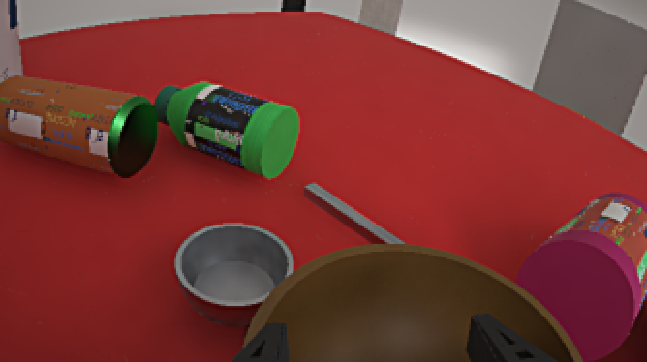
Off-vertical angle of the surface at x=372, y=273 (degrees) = 6
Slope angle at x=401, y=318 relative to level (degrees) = 59
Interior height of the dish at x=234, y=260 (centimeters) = 1.9
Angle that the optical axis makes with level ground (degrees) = 31
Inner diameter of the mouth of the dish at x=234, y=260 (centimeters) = 4.7
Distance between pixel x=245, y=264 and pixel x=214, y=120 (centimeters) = 10.2
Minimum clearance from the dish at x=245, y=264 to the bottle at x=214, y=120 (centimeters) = 6.2
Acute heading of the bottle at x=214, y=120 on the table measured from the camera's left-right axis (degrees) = 26
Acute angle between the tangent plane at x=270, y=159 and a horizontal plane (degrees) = 90
